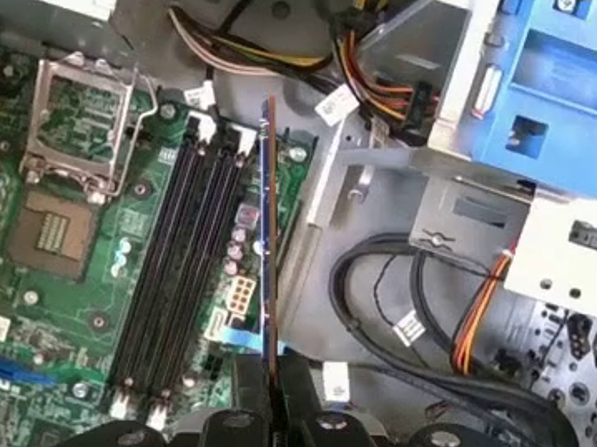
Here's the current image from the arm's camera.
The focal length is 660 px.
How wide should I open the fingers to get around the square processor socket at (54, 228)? ~1.7 inches
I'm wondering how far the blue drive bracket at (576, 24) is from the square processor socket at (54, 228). ~10.1 inches
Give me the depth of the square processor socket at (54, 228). ~13.6 inches
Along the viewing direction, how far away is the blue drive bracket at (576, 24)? ~7.6 inches
